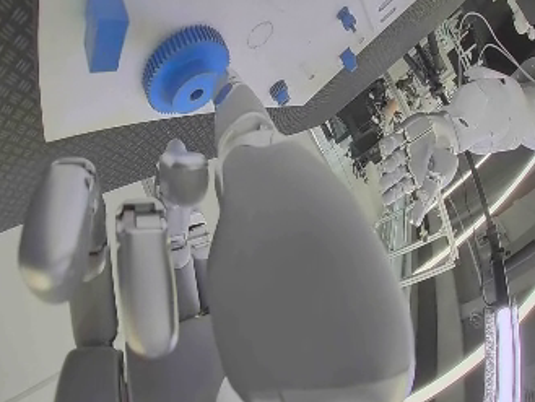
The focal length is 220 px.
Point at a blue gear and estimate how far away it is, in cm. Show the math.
Pixel: (181, 75)
Endpoints: (162, 111), (207, 27)
Size in the image = sqrt((207 - 162)**2 + (111 - 27)**2) = 95 px
Actual size ~ 5.4 cm
Depth = focal length * actual size / size in the image = 220 * 5.4 / 95 = 12.5 cm
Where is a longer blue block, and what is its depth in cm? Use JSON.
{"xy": [106, 10], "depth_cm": 6.1}
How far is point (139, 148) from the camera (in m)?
0.218
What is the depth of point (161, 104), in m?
0.137
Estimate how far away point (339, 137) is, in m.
1.839
